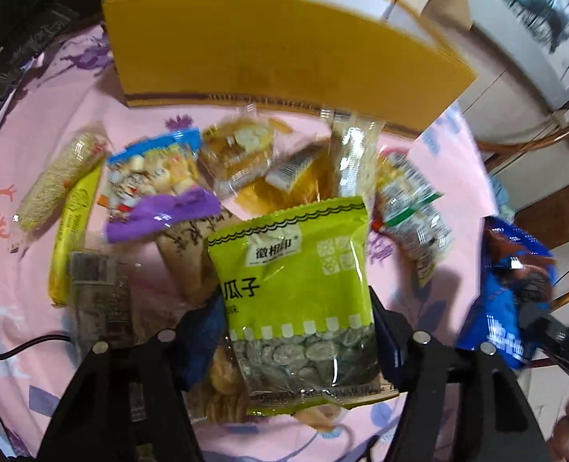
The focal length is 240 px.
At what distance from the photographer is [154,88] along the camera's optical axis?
0.559ft

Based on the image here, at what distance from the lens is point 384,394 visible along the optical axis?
0.085m

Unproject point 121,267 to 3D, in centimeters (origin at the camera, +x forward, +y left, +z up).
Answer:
(12.7, 10.3, -2.3)

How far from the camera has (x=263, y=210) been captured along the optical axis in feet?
0.580

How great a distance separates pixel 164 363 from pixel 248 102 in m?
0.212

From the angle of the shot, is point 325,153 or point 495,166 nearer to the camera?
point 325,153

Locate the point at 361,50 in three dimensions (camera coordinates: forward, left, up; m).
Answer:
(0.142, -0.058, 0.138)

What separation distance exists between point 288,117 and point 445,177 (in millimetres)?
197

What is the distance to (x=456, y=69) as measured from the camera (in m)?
0.138

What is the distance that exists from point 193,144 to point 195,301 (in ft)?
0.330

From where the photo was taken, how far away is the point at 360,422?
0.463 ft

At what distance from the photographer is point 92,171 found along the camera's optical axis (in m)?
0.143

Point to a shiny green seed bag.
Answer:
[293, 286]

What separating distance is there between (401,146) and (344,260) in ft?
0.693

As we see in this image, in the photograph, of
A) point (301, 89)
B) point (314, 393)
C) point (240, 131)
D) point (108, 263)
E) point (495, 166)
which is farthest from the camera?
point (495, 166)

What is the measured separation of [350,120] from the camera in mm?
133

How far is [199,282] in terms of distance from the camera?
13.4cm

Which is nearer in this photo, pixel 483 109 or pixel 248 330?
pixel 248 330
